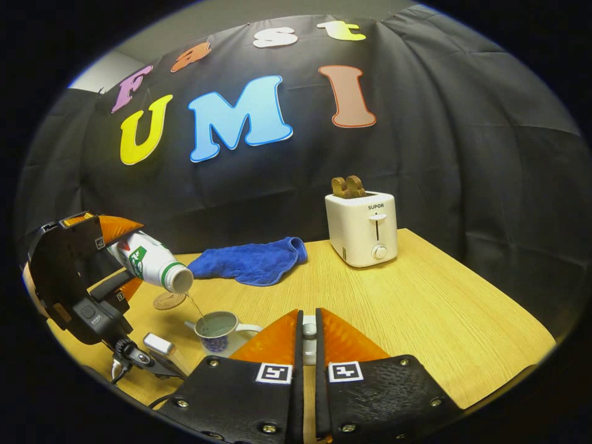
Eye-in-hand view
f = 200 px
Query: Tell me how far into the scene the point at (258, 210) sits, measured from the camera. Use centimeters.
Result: about 66.2 cm
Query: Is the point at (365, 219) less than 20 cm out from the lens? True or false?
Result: false
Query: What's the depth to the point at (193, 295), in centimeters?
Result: about 38.4 cm
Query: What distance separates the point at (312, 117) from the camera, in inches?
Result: about 22.8 in
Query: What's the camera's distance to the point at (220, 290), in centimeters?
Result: about 40.1 cm
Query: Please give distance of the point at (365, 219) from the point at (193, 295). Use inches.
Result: about 16.7 in
